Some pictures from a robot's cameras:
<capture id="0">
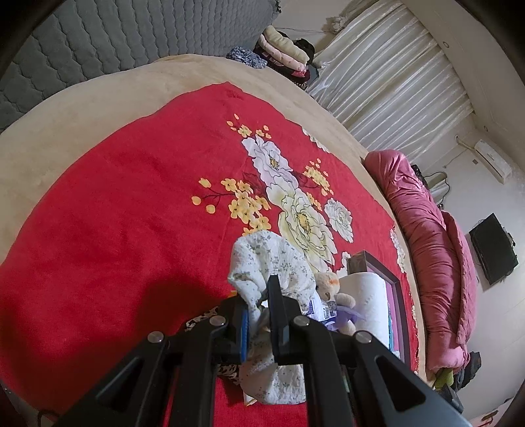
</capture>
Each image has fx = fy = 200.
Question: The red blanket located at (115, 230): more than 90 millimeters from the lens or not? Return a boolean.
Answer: true

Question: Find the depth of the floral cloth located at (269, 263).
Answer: ~117 millimeters

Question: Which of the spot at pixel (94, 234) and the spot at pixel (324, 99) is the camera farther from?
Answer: the spot at pixel (324, 99)

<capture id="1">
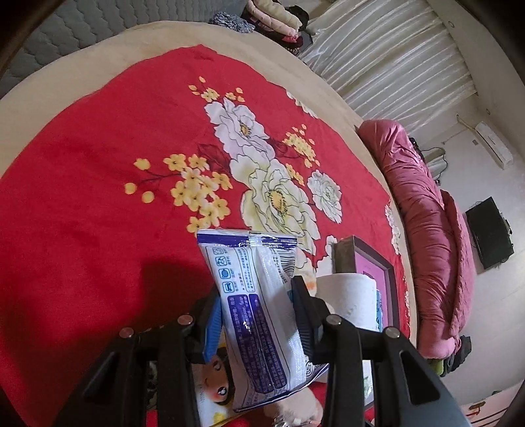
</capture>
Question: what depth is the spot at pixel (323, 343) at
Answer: ~68 millimeters

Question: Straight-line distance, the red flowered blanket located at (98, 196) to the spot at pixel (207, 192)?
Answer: ~122 millimeters

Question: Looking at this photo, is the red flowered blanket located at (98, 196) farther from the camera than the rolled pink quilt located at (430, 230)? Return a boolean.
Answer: false

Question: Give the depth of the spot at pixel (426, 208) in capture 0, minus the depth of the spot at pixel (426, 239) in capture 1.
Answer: 184 millimeters

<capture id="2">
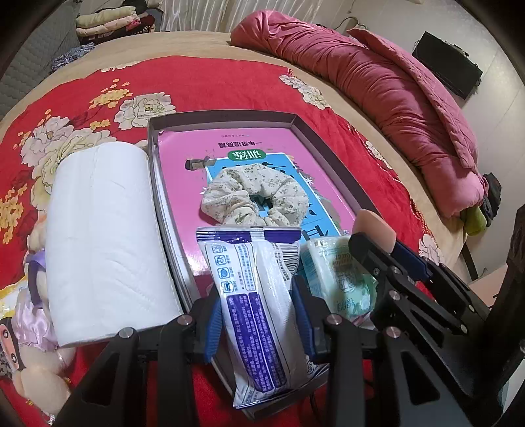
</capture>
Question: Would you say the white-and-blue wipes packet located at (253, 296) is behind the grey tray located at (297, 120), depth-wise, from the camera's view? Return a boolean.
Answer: false

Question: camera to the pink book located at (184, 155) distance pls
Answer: ~209 millimeters

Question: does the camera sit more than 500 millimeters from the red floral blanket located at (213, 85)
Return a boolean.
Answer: false

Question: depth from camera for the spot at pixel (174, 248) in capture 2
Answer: ~157 millimeters

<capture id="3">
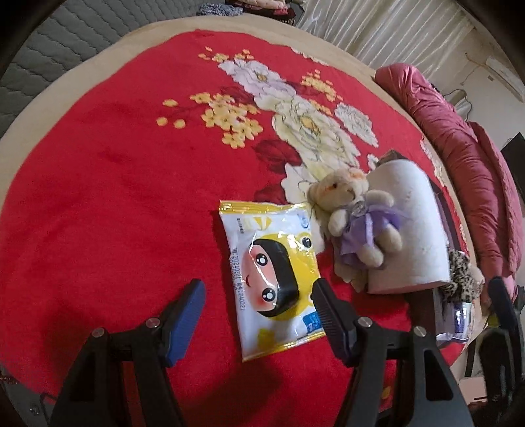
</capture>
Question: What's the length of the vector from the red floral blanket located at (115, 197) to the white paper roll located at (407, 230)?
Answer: ~239 millimeters

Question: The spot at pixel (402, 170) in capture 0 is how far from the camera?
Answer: ~950 millimeters

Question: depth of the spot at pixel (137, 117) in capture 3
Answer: ~162 millimeters

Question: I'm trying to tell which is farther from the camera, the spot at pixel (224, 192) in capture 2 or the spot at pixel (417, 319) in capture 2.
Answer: the spot at pixel (224, 192) in capture 2

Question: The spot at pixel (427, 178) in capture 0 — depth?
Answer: ~2583 millimeters

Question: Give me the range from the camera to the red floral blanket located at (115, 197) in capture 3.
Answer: ~125 millimeters

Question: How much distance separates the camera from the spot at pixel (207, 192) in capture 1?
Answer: ~221 millimeters

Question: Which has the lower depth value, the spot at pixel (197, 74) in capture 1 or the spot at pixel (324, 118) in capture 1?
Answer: the spot at pixel (197, 74) in capture 1

